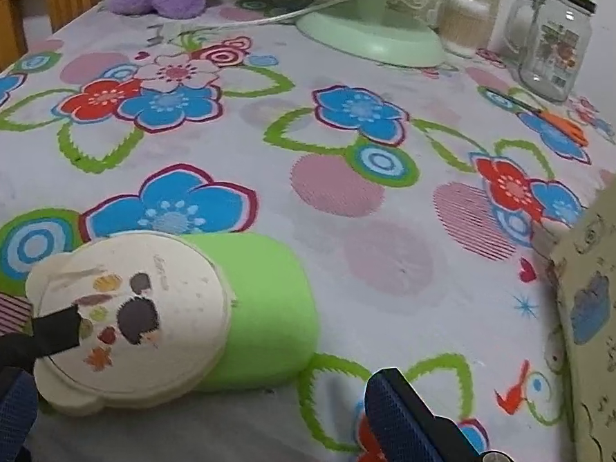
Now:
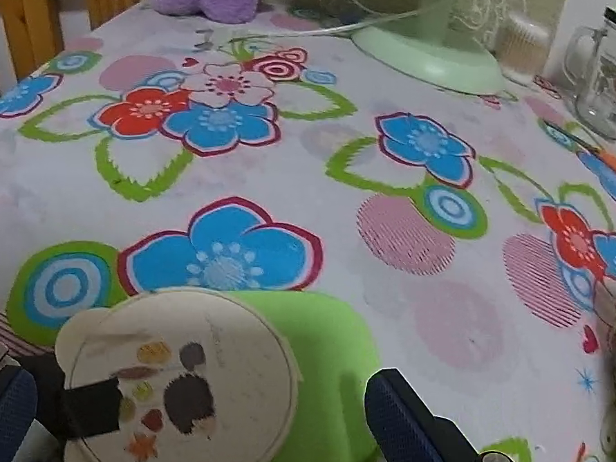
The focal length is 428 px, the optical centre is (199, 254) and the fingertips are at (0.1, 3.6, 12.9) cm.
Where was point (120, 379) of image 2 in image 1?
[80, 305]
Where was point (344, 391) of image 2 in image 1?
[278, 311]
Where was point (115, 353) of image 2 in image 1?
[75, 286]
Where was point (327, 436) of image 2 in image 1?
[264, 349]
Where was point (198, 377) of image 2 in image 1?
[145, 299]
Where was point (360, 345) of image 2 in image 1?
[291, 273]
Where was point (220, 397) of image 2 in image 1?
[164, 313]
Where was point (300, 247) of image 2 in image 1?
[238, 200]
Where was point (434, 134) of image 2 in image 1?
[368, 102]
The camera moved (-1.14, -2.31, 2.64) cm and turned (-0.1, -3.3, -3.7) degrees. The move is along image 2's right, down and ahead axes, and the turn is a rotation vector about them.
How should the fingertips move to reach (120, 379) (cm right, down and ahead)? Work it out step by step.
Match in image 1: (80, 305)
Lens distortion: small
Without the rotation = (80, 305) rotated by (0.1, 3.3, 3.7) degrees = (103, 297)
Disparity in y = 297 − 379 = -82 px
Pixels from centre = 297 − 254 = 43 px
Depth = (focal length × move down − pixels from centre × move ahead) / disparity = (428 × (-2.31) − 43 × 2.64) / (-82) = (-988.68 − 113.52) / (-82) = -1102.2 / (-82) = 13.4 cm
Right of the camera ≈ -2.6 cm
Down from the camera ≈ 4.1 cm
Offset = (right, down, depth) − fingertips = (-2.6, 4.1, 13.4) − (0.1, 3.6, 12.9) = (-2.7, 0.5, 0.5) cm
Would the fingertips close on that exact spot? maybe
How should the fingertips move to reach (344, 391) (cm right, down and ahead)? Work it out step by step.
Match in image 1: (278, 311)
Lens distortion: too large to triangulate
Depth ≈ 13.5 cm
Right of the camera ≈ 4.9 cm
Down from the camera ≈ 4.7 cm
Offset = (right, down, depth) − fingertips = (4.9, 4.7, 13.5) − (0.1, 3.6, 12.9) = (4.8, 1.1, 0.6) cm
Would the fingertips close on that exact spot? maybe
